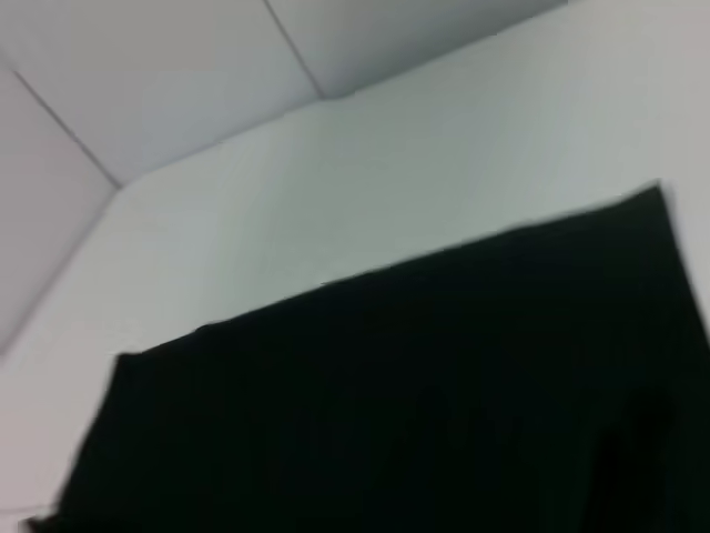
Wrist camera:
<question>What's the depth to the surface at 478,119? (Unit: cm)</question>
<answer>That's 66.6 cm.</answer>
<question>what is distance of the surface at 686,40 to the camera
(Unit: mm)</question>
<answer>589 mm.</answer>
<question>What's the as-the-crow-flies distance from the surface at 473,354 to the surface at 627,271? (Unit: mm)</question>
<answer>Around 110 mm.</answer>
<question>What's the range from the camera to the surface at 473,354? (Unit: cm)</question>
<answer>Roughly 44.1 cm from the viewpoint.</answer>
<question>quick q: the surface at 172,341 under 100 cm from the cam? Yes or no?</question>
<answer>yes</answer>
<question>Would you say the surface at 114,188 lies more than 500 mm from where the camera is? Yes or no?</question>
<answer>yes</answer>
